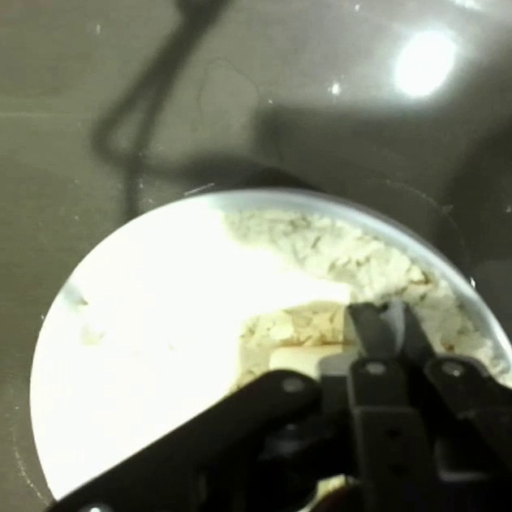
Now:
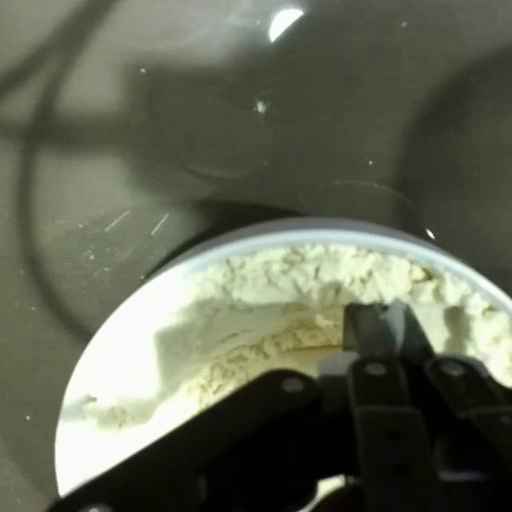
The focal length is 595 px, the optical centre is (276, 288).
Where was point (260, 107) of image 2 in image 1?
[335, 88]
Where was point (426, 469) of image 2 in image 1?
on the gripper
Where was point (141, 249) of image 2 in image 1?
[187, 192]
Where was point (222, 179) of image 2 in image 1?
[280, 148]
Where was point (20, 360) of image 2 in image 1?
[52, 262]
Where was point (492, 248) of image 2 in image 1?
out of view
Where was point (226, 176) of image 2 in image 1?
[285, 146]
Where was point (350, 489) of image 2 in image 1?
on the gripper
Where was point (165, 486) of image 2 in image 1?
on the gripper
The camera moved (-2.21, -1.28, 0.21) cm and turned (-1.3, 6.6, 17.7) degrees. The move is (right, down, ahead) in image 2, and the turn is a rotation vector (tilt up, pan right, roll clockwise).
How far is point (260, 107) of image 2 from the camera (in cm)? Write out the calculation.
Match in image 1: (335, 88)
Lens distortion: small
Without the rotation = (335, 88) rotated by (1.3, -6.6, -17.7) degrees = (201, 75)
Parallax in x = 201 - 260 = -59 px
Pixels from centre = 201 - 276 = -75 px
Depth = (focal length * move right - pixels from centre * move ahead) / parallax = (595 * (-2.21) - (-75) * 0.21) / (-59) = (-1314.95 - (-15.75)) / (-59) = -1299.2 / (-59) = 22.0 cm
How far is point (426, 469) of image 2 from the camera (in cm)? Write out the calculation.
Match in image 1: it moves with the camera, so can't triangulate
Depth: about 8.9 cm
